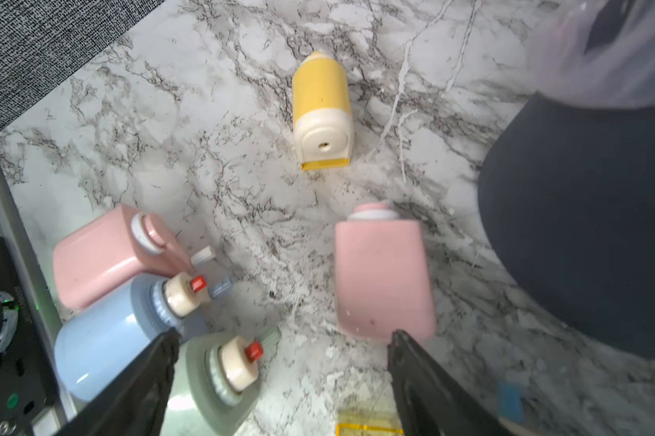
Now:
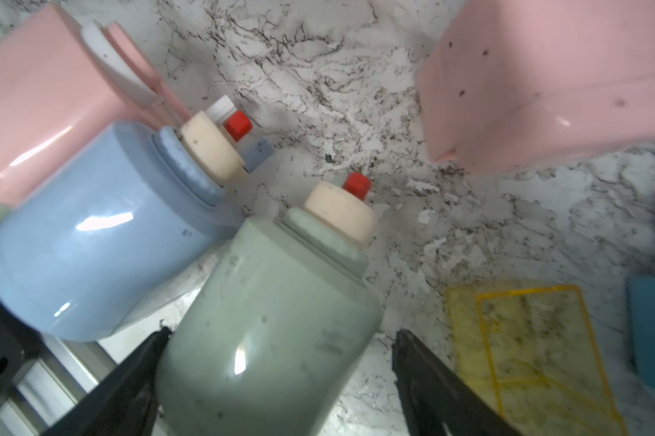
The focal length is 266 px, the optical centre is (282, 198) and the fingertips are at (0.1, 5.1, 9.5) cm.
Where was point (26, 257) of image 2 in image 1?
[74, 346]
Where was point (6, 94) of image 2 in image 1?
[87, 252]
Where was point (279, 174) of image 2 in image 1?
[237, 300]
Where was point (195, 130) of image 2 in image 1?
[172, 287]
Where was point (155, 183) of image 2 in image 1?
[141, 321]
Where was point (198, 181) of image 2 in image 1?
[164, 319]
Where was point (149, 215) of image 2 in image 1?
[135, 336]
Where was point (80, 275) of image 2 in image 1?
[97, 360]
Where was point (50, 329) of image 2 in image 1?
[72, 388]
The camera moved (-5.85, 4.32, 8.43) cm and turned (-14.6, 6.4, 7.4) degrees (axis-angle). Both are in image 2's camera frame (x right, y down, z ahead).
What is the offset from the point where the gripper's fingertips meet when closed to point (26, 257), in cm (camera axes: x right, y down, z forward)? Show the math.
In image 1: (74, 346)
Lens distortion: small, but non-square pixels can throw off triangulation
Depth ≈ 7.7 cm
Right of the camera = (x − centre x) × depth ÷ focal length = (26 − 282) × 7.7 ÷ 266 = -7.4 cm
Down from the camera = (y − centre y) × depth ÷ focal length = (257 − 198) × 7.7 ÷ 266 = 1.7 cm
From the fingertips = (right, down, depth) − fingertips = (-7.4, 1.7, 7.7) − (0.1, 5.1, 9.5) = (-7.5, -3.4, -1.8) cm
Between the fingers? no
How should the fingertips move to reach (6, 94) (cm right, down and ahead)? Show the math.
In image 1: (87, 252)
Lens distortion: small, but non-square pixels can throw off triangulation
Depth ≈ 9.6 cm
Right of the camera ≈ -10.1 cm
Down from the camera ≈ -3.5 cm
From the fingertips = (right, down, depth) − fingertips = (-10.1, -3.5, 9.6) − (0.1, 5.1, 9.5) = (-10.2, -8.6, 0.1) cm
Between the fingers? no
